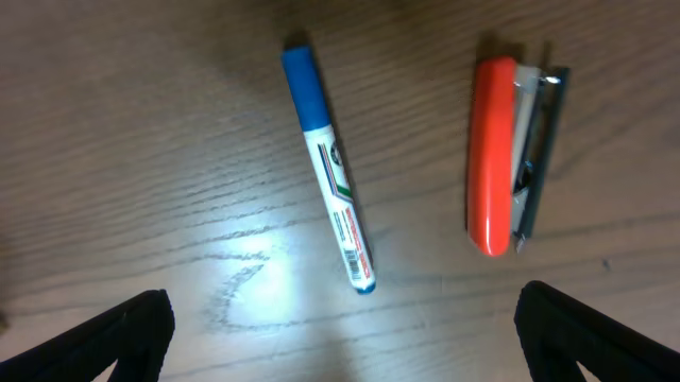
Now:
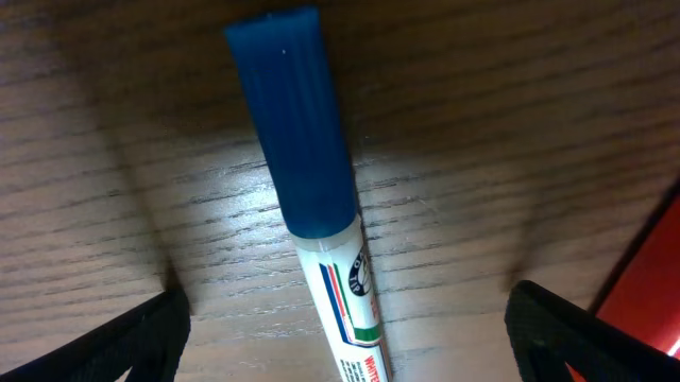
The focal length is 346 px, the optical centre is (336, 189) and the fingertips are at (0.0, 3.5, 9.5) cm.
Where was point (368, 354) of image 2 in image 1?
[346, 205]
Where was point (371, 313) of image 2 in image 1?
[345, 178]
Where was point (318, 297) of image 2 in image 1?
[319, 168]
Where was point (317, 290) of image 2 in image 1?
[318, 162]
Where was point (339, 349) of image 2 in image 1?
[332, 203]
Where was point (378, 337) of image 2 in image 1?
[352, 196]
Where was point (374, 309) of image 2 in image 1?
[346, 177]
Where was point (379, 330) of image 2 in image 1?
[351, 192]
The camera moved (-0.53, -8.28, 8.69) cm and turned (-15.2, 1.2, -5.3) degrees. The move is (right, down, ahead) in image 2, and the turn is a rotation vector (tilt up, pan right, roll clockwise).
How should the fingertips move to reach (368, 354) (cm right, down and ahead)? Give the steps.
Same point in image 1: (346, 205)
Lens distortion: small
Corrected for the turn = (346, 205) rotated by (15.2, -1.2, 5.3) degrees = (342, 113)
Disparity in y = 113 - 354 = -241 px
Pixels from centre = 113 - 189 = -76 px
Depth = (focal length * move down - pixels from centre * move ahead) / disparity = (346 * (-8.28) - (-76) * 8.69) / (-241) = (-2864.88 - (-660.44)) / (-241) = -2204.44 / (-241) = 9.1 cm
Right of the camera = (x - centre x) * depth / focal length = (368 - 336) * 9.1 / 346 = 0.8 cm
Down from the camera = (y - centre y) * depth / focal length = (354 - 189) * 9.1 / 346 = 4.3 cm
From the fingertips = (right, down, depth) - fingertips = (0.8, 4.3, 9.1) - (0.0, 3.5, 9.5) = (0.8, 0.8, -0.4) cm
Between the fingers? yes
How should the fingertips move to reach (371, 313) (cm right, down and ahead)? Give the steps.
Same point in image 1: (345, 178)
Lens distortion: small
Corrected for the turn = (345, 178) rotated by (15.2, -1.2, 5.3) degrees = (343, 84)
Disparity in y = 84 - 313 = -229 px
Pixels from centre = 84 - 189 = -105 px
Depth = (focal length * move down - pixels from centre * move ahead) / disparity = (346 * (-8.28) - (-105) * 8.69) / (-229) = (-2864.88 - (-912.45)) / (-229) = -1952.43 / (-229) = 8.5 cm
Right of the camera = (x - centre x) * depth / focal length = (371 - 336) * 8.5 / 346 = 0.9 cm
Down from the camera = (y - centre y) * depth / focal length = (313 - 189) * 8.5 / 346 = 3.0 cm
From the fingertips = (right, down, depth) - fingertips = (0.9, 3.0, 8.5) - (0.0, 3.5, 9.5) = (0.9, -0.5, -1.0) cm
Between the fingers? yes
